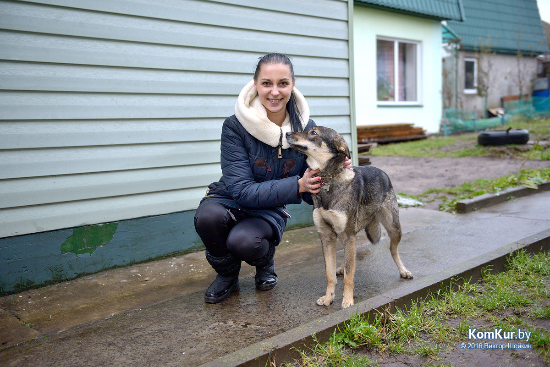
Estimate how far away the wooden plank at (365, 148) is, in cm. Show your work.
Edge pixels: (357, 146), (375, 145)
Actual span ≈ 34.4 cm
Span in pixels = √((375 - 357)² + (146 - 145)²) = 18 px
Focal length ≈ 380 px
Distance = focal length × actual span / span in pixels = 380 × 34.4 / 18 = 726.2 cm
